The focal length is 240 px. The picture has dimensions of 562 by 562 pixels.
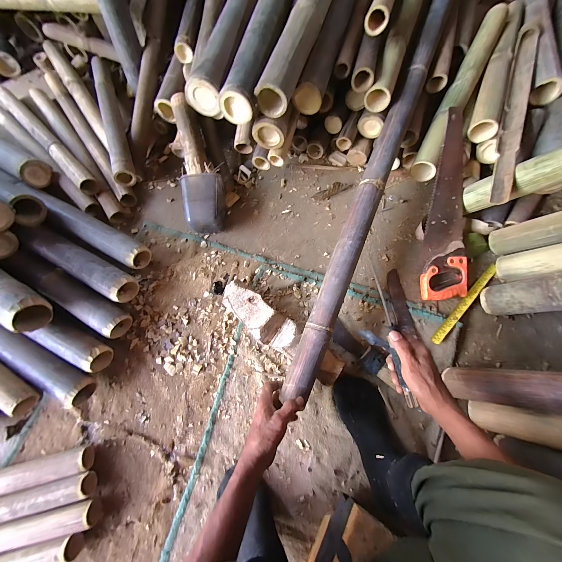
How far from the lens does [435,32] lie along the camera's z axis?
676 millimetres

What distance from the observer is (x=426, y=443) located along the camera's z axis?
0.524 meters

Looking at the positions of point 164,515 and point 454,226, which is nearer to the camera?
point 164,515

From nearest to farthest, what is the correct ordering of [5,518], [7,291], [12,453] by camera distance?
[7,291] < [5,518] < [12,453]

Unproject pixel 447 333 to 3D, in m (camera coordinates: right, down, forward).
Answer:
(0.406, 0.127, 0.585)

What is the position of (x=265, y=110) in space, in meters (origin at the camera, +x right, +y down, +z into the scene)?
(-0.034, -0.386, 0.544)

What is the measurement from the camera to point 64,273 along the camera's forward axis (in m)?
0.608

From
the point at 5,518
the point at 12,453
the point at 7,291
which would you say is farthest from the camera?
the point at 12,453

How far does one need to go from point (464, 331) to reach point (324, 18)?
820 millimetres

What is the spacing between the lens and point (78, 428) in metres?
0.540

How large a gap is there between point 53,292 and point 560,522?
2.816 feet

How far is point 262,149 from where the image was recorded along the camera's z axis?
65.1cm

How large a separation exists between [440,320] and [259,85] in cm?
68.2

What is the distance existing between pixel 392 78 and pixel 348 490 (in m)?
0.967

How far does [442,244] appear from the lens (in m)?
0.614

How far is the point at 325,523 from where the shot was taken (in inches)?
18.97

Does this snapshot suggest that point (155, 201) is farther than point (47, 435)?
Yes

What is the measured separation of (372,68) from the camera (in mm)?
586

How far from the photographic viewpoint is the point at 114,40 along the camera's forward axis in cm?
72.3

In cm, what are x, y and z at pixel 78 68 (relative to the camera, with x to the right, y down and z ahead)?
(-74.1, -77.7, 87.8)

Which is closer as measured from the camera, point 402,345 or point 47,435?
point 402,345

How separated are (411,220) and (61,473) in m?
1.022

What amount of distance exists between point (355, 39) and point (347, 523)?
41.66 inches
